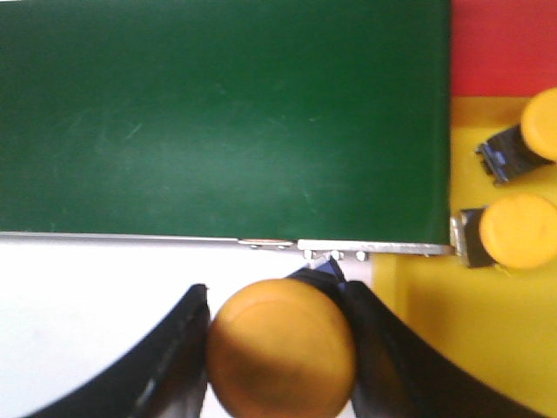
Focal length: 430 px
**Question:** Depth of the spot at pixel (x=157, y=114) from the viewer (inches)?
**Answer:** 9.8 in

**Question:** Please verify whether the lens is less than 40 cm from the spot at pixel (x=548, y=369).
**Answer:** yes

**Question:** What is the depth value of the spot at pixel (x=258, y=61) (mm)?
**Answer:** 246 mm

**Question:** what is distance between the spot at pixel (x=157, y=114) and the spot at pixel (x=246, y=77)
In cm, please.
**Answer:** 5.6 cm

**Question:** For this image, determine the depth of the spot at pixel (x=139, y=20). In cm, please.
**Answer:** 25.9 cm

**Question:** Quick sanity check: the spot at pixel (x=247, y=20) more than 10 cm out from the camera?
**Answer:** yes

